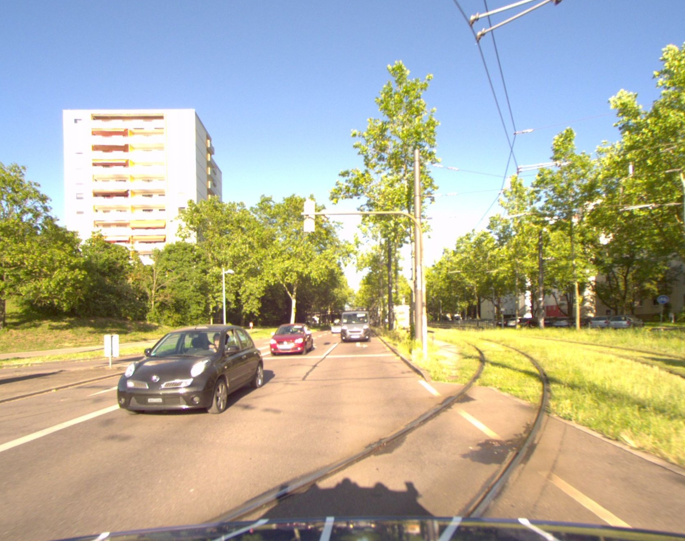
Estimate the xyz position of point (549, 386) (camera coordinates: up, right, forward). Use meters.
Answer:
(-2.44, 4.30, 7.73)

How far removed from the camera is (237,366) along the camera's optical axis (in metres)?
6.95

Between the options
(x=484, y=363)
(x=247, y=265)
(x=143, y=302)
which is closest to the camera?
(x=484, y=363)

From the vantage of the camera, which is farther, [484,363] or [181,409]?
[484,363]

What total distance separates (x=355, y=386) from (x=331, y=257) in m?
41.4

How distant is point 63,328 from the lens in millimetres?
27737

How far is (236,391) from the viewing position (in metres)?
6.92

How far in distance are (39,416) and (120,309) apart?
104 feet

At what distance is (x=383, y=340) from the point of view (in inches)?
933

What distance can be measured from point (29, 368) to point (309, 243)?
36.8 m

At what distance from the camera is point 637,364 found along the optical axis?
31.6ft

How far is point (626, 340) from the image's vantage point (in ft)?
52.1

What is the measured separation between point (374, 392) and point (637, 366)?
7056 millimetres

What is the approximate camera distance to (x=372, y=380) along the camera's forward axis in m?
9.00

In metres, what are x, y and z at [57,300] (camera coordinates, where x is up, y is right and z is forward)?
(-2.16, -20.15, 25.86)

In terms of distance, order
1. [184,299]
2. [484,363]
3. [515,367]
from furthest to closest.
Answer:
[184,299] → [484,363] → [515,367]

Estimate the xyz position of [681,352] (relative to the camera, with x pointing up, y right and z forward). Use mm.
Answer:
(-2631, 10649, 11946)

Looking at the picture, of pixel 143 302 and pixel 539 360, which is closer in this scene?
pixel 539 360

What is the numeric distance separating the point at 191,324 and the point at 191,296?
3283 mm

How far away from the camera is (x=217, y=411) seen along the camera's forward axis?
5865mm

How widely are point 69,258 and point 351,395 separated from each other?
25.7 metres

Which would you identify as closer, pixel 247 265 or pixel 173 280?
pixel 173 280

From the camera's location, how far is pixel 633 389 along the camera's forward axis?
690 cm
